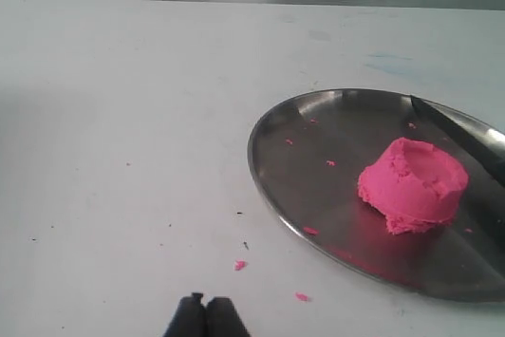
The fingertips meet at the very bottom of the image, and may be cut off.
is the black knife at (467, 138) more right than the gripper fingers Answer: Yes.
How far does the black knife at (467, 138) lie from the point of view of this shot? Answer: 446 mm.
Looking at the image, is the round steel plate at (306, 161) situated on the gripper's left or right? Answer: Right.
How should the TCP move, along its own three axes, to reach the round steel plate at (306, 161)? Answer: 89 mm to the right, 32 mm down and 287 mm forward.
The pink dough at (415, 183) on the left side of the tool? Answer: No.
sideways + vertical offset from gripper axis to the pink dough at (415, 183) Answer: 149 mm to the right and 28 mm down.
